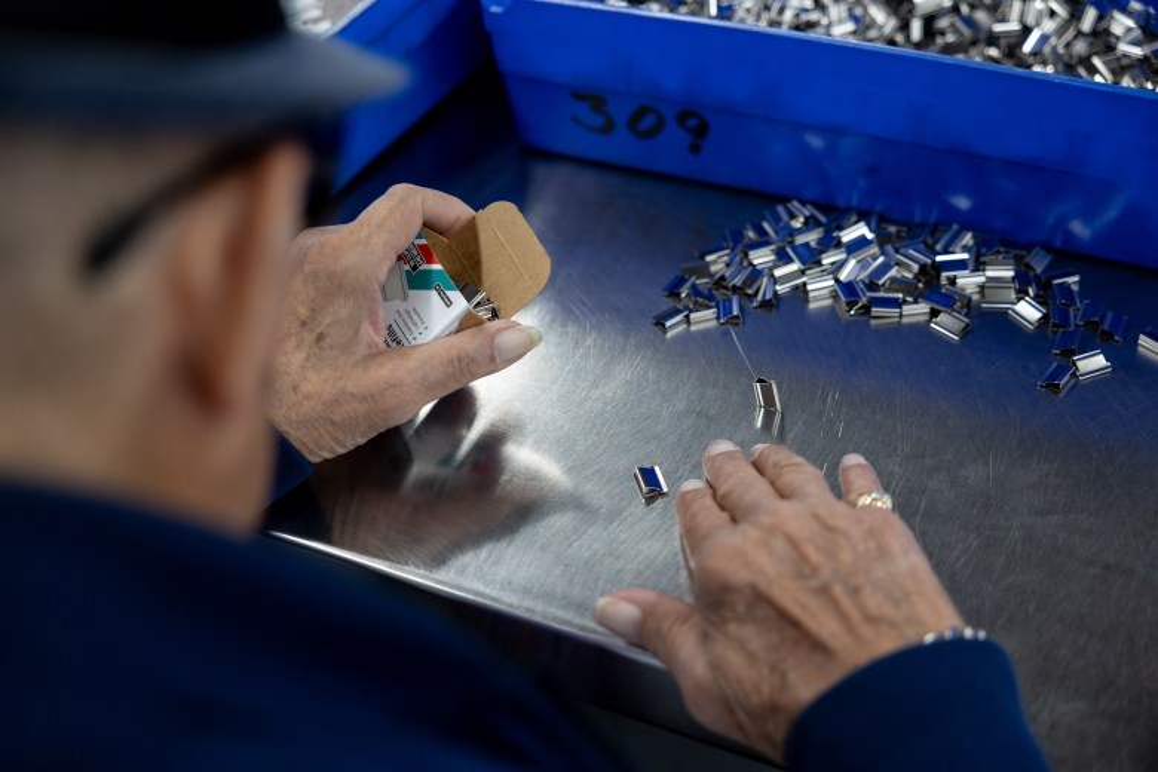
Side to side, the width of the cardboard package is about 4.7 cm.
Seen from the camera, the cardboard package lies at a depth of 60.5 cm.
